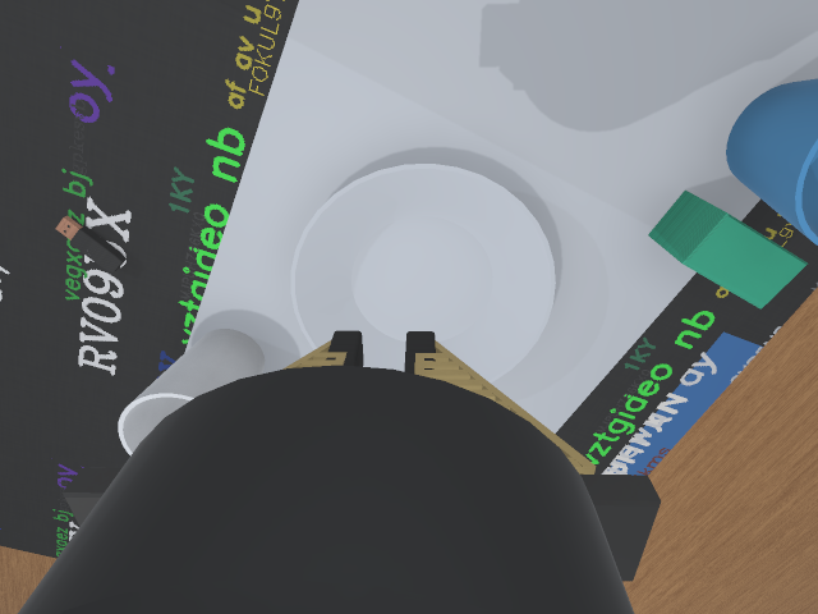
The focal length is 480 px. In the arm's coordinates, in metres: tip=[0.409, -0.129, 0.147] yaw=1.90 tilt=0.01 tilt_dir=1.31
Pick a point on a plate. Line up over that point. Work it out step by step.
Plate: at (426, 267)
Going straight down, the gripper lands at: (402, 176)
Gap right in the picture ≈ 0.015 m
Gap up in the picture ≈ -0.070 m
Picture right, in the arm's axes = (cos(yaw), sin(yaw)) = (cos(1.90), sin(1.90)) = (-0.323, 0.946)
Picture up, in the arm's axes = (-sin(yaw), cos(yaw)) = (-0.946, -0.323)
Move = gap right · picture right + gap up · picture up = 0.015 · (-0.323, 0.946) + (-0.070) · (-0.946, -0.323) = (0.061, 0.037) m
New position = tip + move = (0.409, -0.129) + (0.061, 0.037) = (0.470, -0.092) m
Distance to move = √(0.061² + 0.037²) = 0.071 m
Lined up before the move (within 0.02 m)? 0.071 ≥ 0.02, so no
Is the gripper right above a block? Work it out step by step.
Block: at (725, 250)
Going straight down, the gripper lands at: (402, 176)
Gap right in the picture ≈ 0.191 m
Gap up in the picture ≈ -0.038 m
Picture right, in the arm's axes = (cos(yaw), sin(yaw)) = (cos(1.90), sin(1.90)) = (-0.323, 0.946)
Picture up, in the arm's axes = (-sin(yaw), cos(yaw)) = (-0.946, -0.323)
Move = gap right · picture right + gap up · picture up = 0.191 · (-0.323, 0.946) + (-0.038) · (-0.946, -0.323) = (-0.026, 0.193) m
New position = tip + move = (0.409, -0.129) + (-0.026, 0.193) = (0.383, 0.064) m
Distance to move = √((-0.026)² + 0.193²) = 0.195 m
Lined up (within 0.02 m)? 0.195 ≥ 0.02, so no
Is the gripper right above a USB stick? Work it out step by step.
USB stick: at (91, 244)
Going straight down, the gripper lands at: (402, 176)
Gap right in the picture ≈ -0.219 m
Gap up in the picture ≈ -0.049 m
Picture right, in the arm's axes = (cos(yaw), sin(yaw)) = (cos(1.90), sin(1.90)) = (-0.323, 0.946)
Picture up, in the arm's axes = (-sin(yaw), cos(yaw)) = (-0.946, -0.323)
Move = gap right · picture right + gap up · picture up = -0.219 · (-0.323, 0.946) + (-0.049) · (-0.946, -0.323) = (0.117, -0.191) m
New position = tip + move = (0.409, -0.129) + (0.117, -0.191) = (0.526, -0.320) m
Distance to move = √(0.117² + (-0.191)²) = 0.224 m
Lined up (within 0.02 m)? 0.224 ≥ 0.02, so no
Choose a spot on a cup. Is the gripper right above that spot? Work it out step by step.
Cup: at (189, 380)
Going straight down, the gripper lands at: (402, 176)
Gap right in the picture ≈ -0.135 m
Gap up in the picture ≈ -0.113 m
Picture right, in the arm's axes = (cos(yaw), sin(yaw)) = (cos(1.90), sin(1.90)) = (-0.323, 0.946)
Picture up, in the arm's axes = (-sin(yaw), cos(yaw)) = (-0.946, -0.323)
Move = gap right · picture right + gap up · picture up = -0.135 · (-0.323, 0.946) + (-0.113) · (-0.946, -0.323) = (0.151, -0.091) m
New position = tip + move = (0.409, -0.129) + (0.151, -0.091) = (0.560, -0.220) m
Distance to move = √(0.151² + (-0.091)²) = 0.176 m
Lined up (within 0.02 m)? 0.176 ≥ 0.02, so no
